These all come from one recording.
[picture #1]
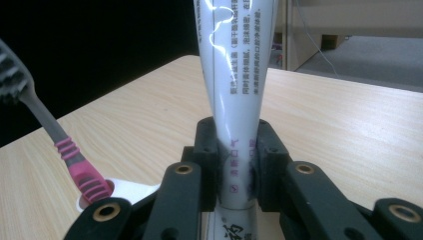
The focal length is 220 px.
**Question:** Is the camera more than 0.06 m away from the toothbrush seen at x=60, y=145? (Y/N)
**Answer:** Y

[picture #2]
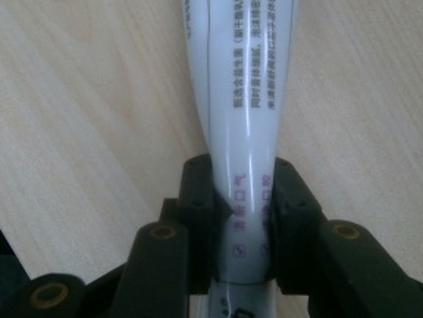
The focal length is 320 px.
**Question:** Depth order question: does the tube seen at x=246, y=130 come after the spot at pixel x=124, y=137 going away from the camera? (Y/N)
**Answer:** N

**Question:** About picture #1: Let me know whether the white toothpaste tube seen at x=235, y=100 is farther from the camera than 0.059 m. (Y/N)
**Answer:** Y

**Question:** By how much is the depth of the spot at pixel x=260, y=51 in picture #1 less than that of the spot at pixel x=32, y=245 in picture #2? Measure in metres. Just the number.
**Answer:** 0.044

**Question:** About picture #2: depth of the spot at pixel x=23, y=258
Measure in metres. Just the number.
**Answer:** 0.120

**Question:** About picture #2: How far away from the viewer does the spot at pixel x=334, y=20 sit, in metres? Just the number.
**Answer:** 0.114

